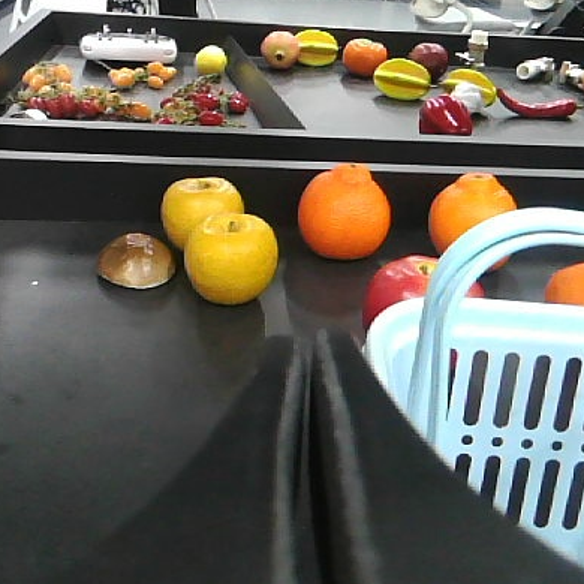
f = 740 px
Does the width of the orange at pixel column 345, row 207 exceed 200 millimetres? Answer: Nope.
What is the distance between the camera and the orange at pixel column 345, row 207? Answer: About 725 millimetres.
